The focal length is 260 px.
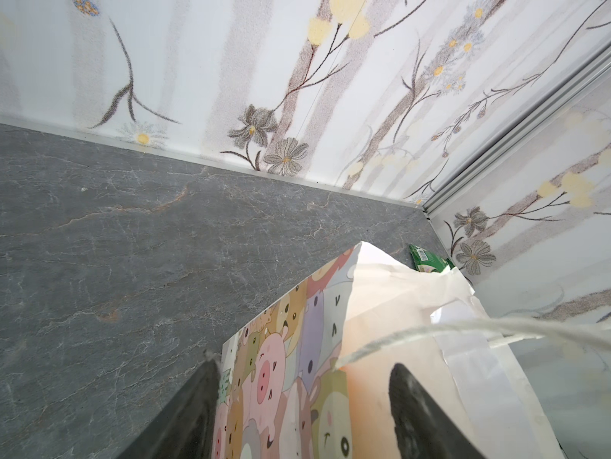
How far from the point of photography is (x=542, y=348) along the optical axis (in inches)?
26.33

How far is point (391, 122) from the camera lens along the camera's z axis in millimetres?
612

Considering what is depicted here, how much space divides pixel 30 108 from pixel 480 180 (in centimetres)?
106.0

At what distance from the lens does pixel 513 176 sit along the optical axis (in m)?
0.737

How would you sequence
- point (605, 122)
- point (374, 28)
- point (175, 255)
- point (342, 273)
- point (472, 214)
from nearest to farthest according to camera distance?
point (342, 273) < point (175, 255) < point (374, 28) < point (605, 122) < point (472, 214)

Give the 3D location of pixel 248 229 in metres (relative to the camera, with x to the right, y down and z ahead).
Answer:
(-0.105, -0.001, 0.468)

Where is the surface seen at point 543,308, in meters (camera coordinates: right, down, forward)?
(0.621, 0.192, 0.669)

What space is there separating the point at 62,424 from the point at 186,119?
42.5cm

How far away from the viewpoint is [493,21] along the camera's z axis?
48.8 centimetres

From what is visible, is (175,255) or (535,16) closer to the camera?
(175,255)

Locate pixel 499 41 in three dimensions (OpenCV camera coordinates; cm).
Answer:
(39.9, -36.2, 52.4)

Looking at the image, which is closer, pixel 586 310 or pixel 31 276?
pixel 31 276

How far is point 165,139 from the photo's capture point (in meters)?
0.483

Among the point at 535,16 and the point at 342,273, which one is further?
the point at 535,16

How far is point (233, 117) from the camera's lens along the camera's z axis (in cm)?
48.9

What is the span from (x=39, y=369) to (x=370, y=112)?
0.639 metres

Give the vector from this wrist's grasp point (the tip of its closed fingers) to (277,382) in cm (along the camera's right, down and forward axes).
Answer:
(-1.6, 3.8, 6.5)

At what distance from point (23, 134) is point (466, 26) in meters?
0.754

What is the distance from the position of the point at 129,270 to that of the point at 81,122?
10.62 inches

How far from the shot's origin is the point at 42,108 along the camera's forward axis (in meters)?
0.391

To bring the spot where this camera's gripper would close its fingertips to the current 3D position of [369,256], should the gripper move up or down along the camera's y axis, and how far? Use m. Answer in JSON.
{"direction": "up", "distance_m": 0.034}

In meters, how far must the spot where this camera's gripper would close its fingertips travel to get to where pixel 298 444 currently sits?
0.050

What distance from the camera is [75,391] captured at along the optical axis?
0.255m

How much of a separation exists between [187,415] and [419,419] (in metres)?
0.063

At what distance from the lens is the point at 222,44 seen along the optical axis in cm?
39.4

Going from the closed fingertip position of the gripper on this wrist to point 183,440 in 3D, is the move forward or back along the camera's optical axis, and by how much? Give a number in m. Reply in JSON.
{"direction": "back", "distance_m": 0.026}

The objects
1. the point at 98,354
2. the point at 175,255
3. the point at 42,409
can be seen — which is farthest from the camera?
the point at 175,255
